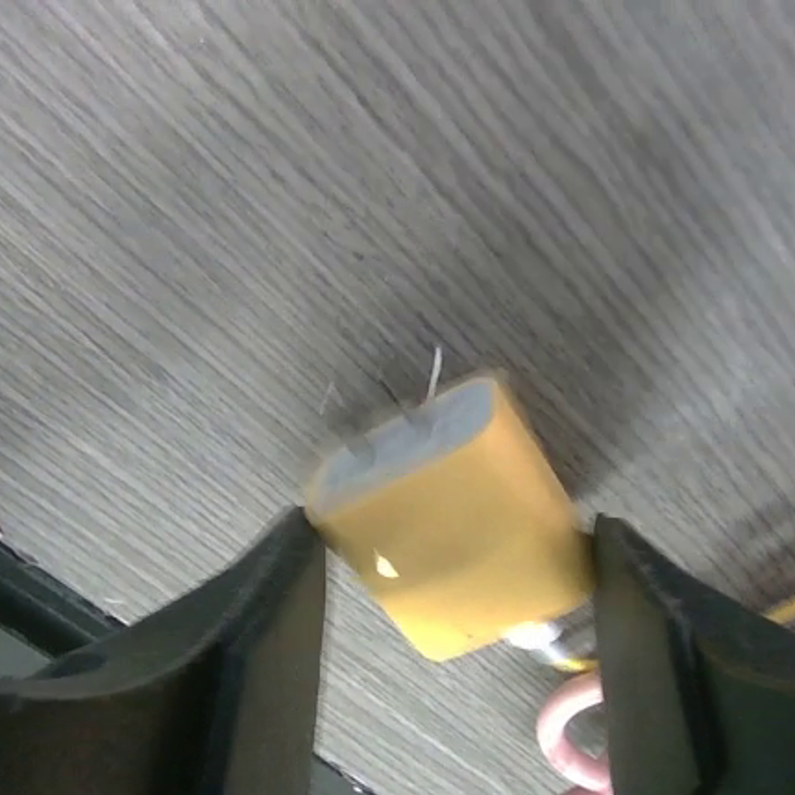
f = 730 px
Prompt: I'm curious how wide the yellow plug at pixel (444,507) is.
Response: ~41 mm

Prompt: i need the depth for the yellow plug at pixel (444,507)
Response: ~130 mm

